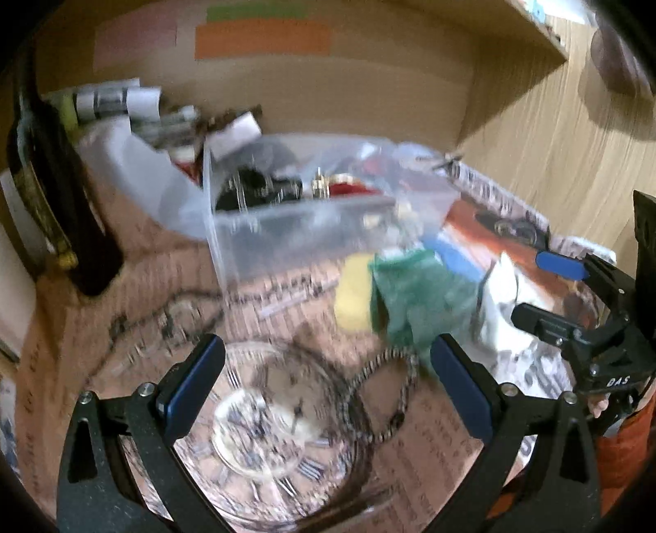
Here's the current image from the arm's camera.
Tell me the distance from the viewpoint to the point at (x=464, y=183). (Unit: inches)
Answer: 18.1 inches
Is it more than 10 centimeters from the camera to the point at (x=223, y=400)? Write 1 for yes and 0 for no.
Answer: 1
